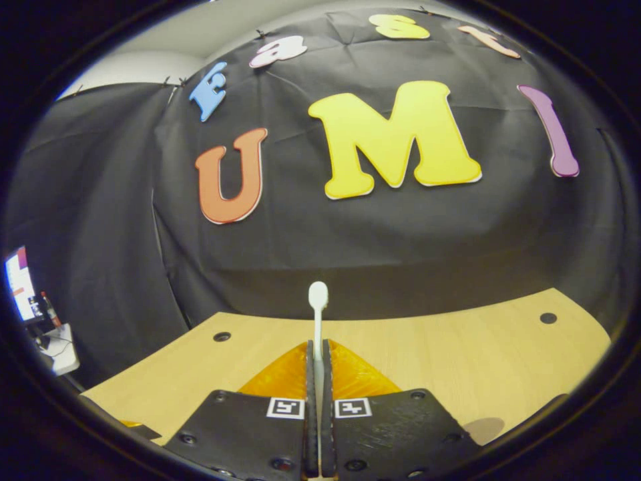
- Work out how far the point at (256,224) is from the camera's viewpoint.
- approx. 58.0 cm
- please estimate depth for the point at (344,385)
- approx. 8.1 cm
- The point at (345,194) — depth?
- approx. 48.0 cm
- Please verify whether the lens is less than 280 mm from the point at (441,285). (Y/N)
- N
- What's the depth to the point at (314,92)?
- approx. 44.7 cm
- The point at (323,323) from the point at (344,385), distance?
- approx. 50.5 cm
